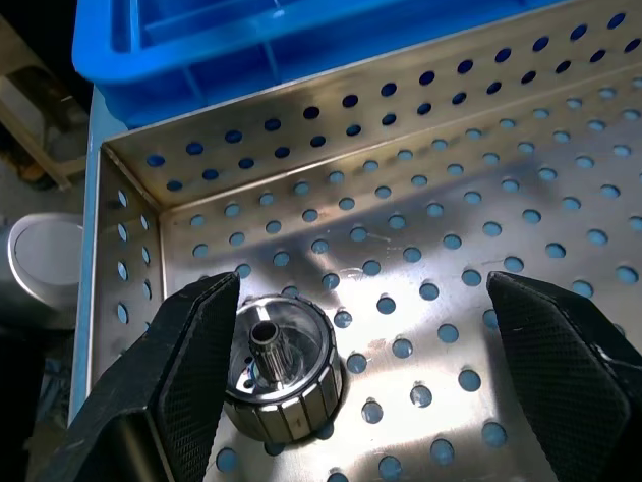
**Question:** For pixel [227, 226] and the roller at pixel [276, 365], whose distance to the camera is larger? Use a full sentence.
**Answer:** Of the two, pixel [227, 226] and the roller at pixel [276, 365], the farther is pixel [227, 226].

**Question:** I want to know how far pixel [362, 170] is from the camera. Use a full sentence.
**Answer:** As far as I can tell, pixel [362, 170] is 15.9 centimeters from the camera.

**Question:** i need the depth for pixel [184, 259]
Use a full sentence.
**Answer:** Along the camera's viewing axis, pixel [184, 259] is 14.8 centimeters out.

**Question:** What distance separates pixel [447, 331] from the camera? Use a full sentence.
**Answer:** The camera depth at pixel [447, 331] is 12.2 centimeters.

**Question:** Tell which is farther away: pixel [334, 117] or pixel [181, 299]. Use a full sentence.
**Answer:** Of the pair pixel [334, 117] and pixel [181, 299], the one farther out is pixel [334, 117].

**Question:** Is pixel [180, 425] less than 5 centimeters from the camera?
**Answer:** No.

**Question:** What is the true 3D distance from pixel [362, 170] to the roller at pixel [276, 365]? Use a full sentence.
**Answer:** A string stretched from pixel [362, 170] to the roller at pixel [276, 365] would measure 8.9 centimeters.

